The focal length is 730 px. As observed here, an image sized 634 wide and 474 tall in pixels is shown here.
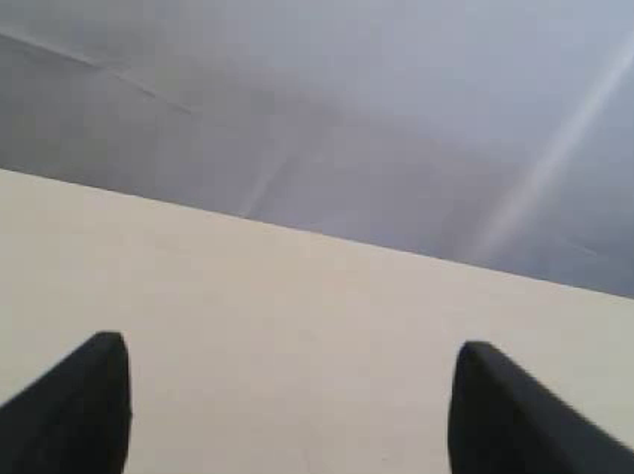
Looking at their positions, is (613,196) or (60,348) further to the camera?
(613,196)

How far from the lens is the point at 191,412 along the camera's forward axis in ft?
1.431

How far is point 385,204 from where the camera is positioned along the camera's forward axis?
0.912 m

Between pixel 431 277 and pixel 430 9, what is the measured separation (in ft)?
0.918

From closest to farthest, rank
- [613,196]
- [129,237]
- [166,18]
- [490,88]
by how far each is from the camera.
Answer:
[129,237], [166,18], [490,88], [613,196]

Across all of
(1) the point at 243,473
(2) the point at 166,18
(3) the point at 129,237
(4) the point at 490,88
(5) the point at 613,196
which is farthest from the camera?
(5) the point at 613,196

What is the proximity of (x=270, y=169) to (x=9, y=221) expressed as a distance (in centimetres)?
41.3

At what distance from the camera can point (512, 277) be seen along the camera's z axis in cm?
66.3

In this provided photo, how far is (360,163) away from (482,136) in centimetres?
14.2

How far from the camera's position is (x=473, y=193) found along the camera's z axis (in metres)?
0.915

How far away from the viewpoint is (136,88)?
74.8cm

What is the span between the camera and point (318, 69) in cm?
75.8

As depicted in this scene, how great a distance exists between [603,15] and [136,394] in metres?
0.598

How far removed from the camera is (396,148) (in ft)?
2.784

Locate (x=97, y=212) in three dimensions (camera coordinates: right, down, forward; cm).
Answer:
(-15.4, -1.7, 50.8)

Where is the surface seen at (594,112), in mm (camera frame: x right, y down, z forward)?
(310, -140, 845)

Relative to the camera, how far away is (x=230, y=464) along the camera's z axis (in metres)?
0.425

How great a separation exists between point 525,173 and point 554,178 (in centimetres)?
3.8

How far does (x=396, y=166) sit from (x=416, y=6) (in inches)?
8.11

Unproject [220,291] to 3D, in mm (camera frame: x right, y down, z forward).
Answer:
(-67, 38, 508)

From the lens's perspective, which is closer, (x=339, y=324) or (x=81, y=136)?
(x=339, y=324)

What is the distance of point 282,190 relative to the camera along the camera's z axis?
87.4cm

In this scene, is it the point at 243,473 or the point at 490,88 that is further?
the point at 490,88
